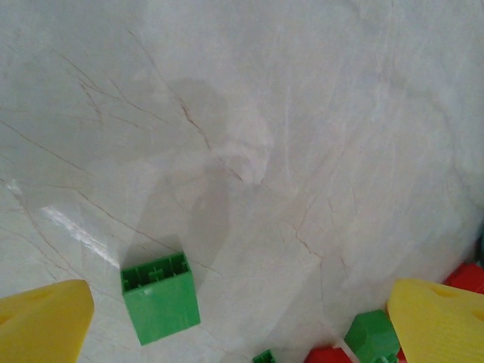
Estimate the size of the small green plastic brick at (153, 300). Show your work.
Physical size ~ 3.1 cm
Edges: (127, 309), (194, 288)
Size in pixels = sqrt((194 - 127)**2 + (309 - 288)**2) = 70 px
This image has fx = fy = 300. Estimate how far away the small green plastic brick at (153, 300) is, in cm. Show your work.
Distance from the camera = focal length * physical size / size in pixels = 300 * 3.1 / 70 = 13.3 cm
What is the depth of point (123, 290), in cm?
12.9
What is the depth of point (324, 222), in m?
0.18
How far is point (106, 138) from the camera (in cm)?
11.2
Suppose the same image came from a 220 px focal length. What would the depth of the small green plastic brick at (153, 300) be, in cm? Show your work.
Distance from the camera = focal length * physical size / size in pixels = 220 * 3.1 / 70 = 9.7 cm
